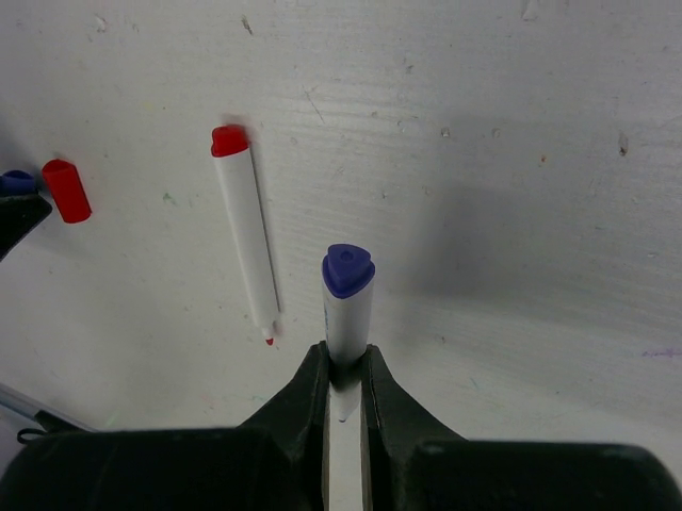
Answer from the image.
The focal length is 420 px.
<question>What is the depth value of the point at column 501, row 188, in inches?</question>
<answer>It's roughly 4.7 inches from the lens.</answer>
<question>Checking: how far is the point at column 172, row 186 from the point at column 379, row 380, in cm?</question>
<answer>Best guess: 12.4 centimeters.</answer>
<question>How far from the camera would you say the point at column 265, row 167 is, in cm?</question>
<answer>15.0 centimeters, roughly.</answer>
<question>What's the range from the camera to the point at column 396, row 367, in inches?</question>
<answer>7.5 inches or so.</answer>
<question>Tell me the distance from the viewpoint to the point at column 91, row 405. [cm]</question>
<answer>44.7 centimeters or so.</answer>
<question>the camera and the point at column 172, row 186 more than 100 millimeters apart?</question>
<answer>yes</answer>
